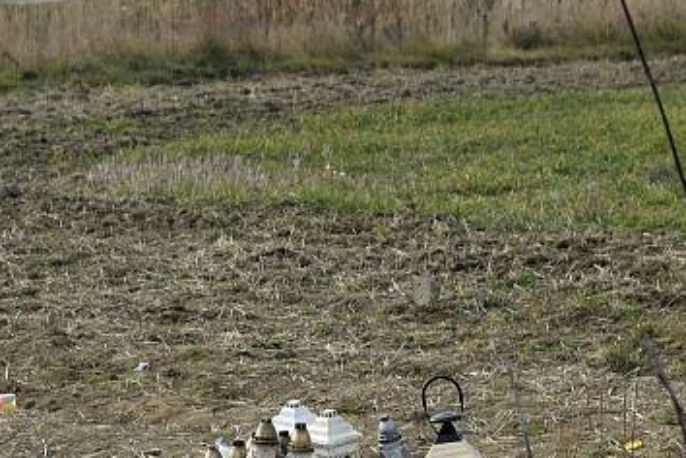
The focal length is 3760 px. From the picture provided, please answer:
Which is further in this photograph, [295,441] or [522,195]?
[522,195]

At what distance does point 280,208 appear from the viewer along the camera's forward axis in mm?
22624

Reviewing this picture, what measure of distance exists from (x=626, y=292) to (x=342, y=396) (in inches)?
124

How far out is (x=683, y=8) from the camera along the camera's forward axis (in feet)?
135

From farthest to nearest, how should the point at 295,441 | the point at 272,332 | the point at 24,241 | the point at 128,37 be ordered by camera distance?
the point at 128,37 > the point at 24,241 > the point at 272,332 > the point at 295,441

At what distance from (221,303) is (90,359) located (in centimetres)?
197

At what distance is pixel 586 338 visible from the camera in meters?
15.8

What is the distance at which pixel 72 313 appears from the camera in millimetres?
17679

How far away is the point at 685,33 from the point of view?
40.2 metres

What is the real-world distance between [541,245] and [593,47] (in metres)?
20.2

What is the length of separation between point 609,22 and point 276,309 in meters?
23.9

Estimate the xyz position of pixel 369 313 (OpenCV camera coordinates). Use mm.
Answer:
(119, 382, 17050)

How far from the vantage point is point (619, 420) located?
1345 cm

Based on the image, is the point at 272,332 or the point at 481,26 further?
the point at 481,26

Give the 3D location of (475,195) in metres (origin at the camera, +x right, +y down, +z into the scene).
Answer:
(0.81, -0.21, 23.01)

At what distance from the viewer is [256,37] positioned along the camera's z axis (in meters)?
38.3

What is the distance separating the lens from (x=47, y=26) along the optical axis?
38.6 meters

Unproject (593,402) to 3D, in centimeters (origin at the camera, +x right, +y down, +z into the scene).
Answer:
(92, 64, 1380)

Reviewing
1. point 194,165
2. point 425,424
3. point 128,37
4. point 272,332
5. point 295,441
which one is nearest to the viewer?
point 295,441

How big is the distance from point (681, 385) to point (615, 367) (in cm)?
61

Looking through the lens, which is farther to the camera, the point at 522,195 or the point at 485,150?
the point at 485,150

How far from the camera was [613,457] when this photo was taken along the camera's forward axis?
11380 mm

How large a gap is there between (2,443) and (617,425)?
88.6 inches
